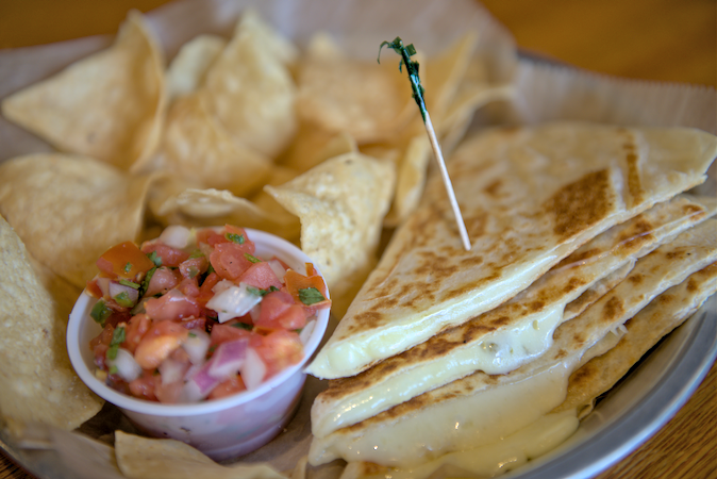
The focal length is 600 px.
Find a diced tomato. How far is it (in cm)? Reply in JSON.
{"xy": [124, 261], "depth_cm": 17.0}
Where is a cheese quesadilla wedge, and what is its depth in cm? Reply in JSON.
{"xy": [506, 319], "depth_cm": 16.4}
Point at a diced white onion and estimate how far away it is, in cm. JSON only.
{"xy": [233, 302], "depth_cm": 15.1}
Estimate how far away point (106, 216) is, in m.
0.201
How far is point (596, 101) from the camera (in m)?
0.254
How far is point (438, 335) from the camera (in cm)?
16.6
